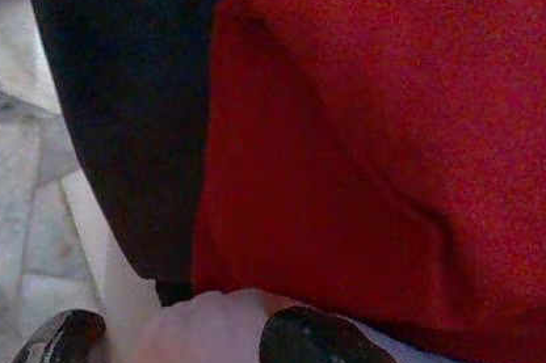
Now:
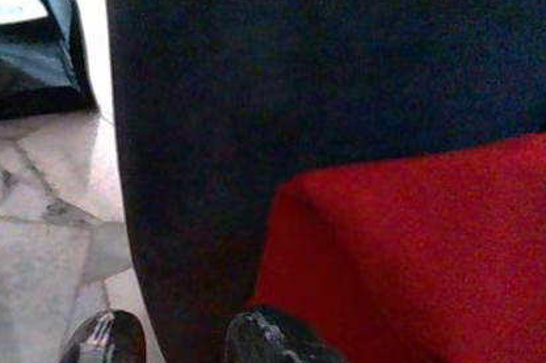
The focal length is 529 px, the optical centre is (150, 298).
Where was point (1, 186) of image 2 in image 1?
out of view
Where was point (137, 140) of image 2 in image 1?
[53, 3]
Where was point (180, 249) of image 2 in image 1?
[126, 137]
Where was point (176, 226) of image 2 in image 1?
[117, 109]
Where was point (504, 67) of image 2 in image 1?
out of view
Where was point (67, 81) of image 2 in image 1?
out of view
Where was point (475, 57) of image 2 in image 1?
out of view
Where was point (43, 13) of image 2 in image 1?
out of view
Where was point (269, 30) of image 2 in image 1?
out of view
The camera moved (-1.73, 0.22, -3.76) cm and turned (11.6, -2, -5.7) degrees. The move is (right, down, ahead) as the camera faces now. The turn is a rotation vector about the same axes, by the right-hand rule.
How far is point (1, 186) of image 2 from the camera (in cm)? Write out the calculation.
Match in image 1: out of view, so can't triangulate
Depth by eye ~ 84.6 cm
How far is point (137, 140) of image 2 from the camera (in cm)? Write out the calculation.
Match in image 1: (53, 3)
Lens distortion: small
Corrected for the turn = (53, 3) rotated by (-11.6, 2, 5.7) degrees = (101, 125)
Disparity in x = 101 - 137 = -36 px
Pixels from centre = 101 - 150 = -49 px
Depth = (focal length * move right - pixels from centre * move ahead) / disparity = (529 * (-1.73) - (-49) * (-3.76)) / (-36) = (-915.17 - 184.24) / (-36) = -1099.41 / (-36) = 30.5 cm
